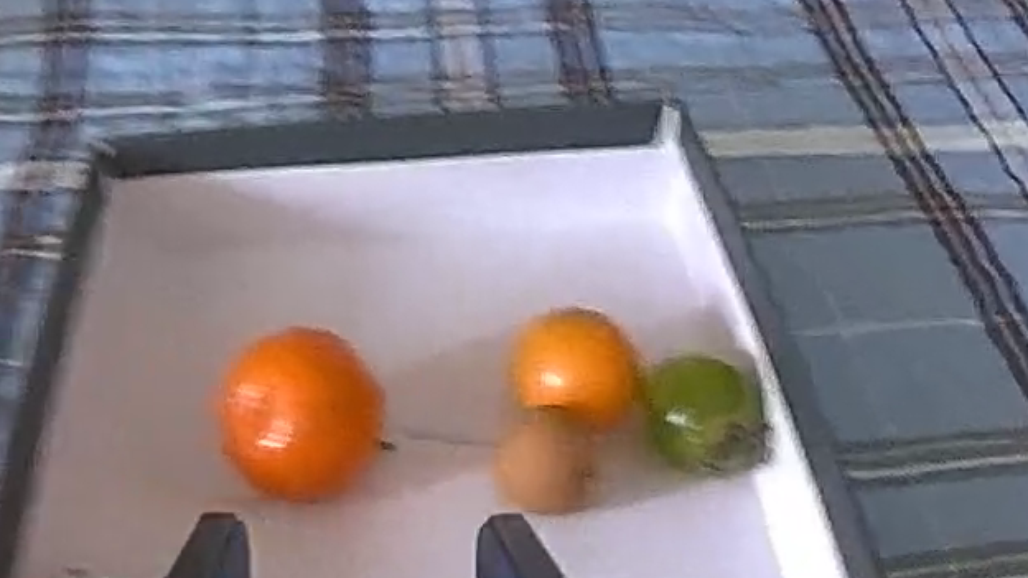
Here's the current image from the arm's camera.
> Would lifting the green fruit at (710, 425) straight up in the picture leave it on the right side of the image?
Yes
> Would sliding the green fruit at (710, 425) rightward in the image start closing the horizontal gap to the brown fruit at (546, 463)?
No
